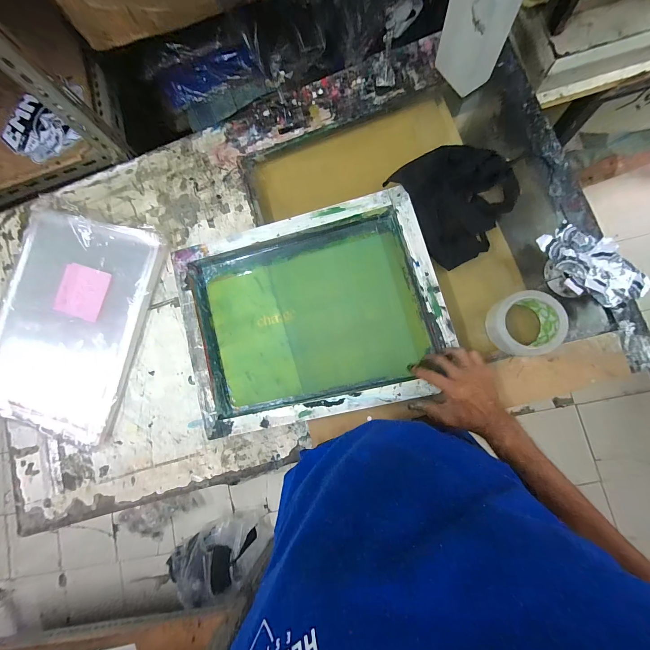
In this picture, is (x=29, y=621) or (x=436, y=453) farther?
(x=29, y=621)

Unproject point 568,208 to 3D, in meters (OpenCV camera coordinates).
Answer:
(0.418, -0.201, 0.507)

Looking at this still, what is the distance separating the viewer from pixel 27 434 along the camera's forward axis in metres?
0.604

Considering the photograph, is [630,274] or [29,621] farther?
[29,621]

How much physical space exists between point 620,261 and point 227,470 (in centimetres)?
73.6

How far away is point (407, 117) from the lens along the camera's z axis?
591 millimetres

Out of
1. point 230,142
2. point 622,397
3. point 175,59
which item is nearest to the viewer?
point 230,142

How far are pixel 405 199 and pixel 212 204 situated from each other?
1.270 feet

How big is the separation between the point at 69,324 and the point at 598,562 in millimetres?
848

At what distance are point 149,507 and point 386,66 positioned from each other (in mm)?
1708

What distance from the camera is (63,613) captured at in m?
1.323

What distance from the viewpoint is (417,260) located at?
0.507 meters

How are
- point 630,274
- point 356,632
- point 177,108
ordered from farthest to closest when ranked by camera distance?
point 177,108 > point 630,274 > point 356,632

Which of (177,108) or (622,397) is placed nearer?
(177,108)

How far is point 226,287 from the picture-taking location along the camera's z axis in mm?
593

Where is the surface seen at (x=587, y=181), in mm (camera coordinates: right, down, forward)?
(1094, -598, 1231)

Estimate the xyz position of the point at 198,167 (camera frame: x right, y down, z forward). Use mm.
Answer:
(-268, -335, 626)

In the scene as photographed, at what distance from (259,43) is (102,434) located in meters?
0.884

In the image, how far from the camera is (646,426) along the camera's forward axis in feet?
3.616

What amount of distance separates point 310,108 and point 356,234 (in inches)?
11.11

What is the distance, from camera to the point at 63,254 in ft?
2.029

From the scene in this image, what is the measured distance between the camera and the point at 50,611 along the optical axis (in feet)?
4.367

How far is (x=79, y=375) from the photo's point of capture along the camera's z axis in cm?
60.4
